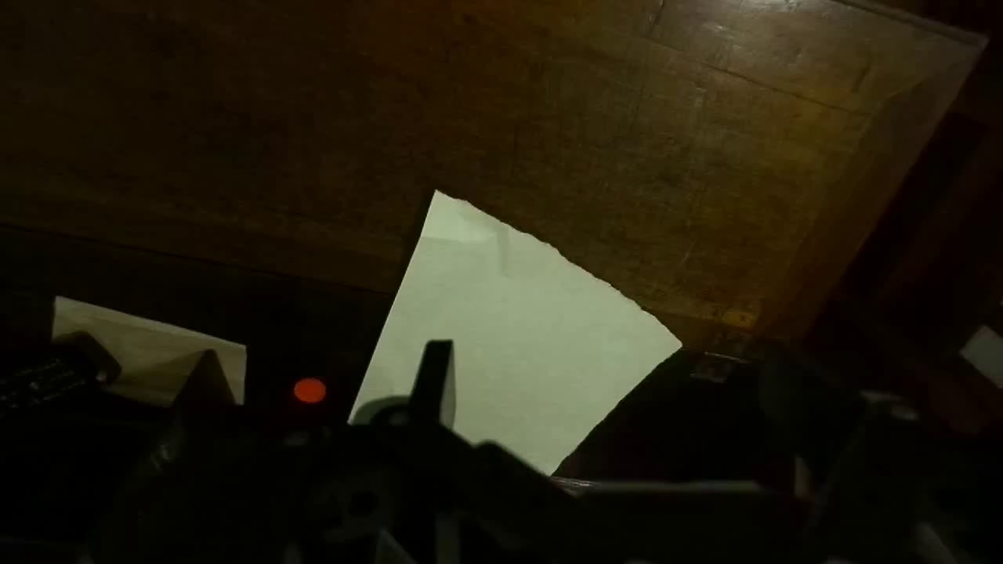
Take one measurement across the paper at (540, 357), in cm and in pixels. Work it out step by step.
Physical size ≈ 28.0 cm
Edge pixels: (394, 302), (628, 391)
Apparent size = sqrt((628 - 394)^2 + (391 - 302)^2) = 250 px
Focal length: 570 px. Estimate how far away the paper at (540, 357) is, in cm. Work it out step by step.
Depth = focal length * physical size / apparent size = 570 * 28.0 / 250 = 63.8 cm
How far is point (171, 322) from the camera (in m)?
0.571
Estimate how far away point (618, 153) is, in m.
0.489
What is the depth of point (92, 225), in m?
0.509
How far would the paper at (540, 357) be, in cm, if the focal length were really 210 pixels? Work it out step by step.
Depth = focal length * physical size / apparent size = 210 * 28.0 / 250 = 23.5 cm
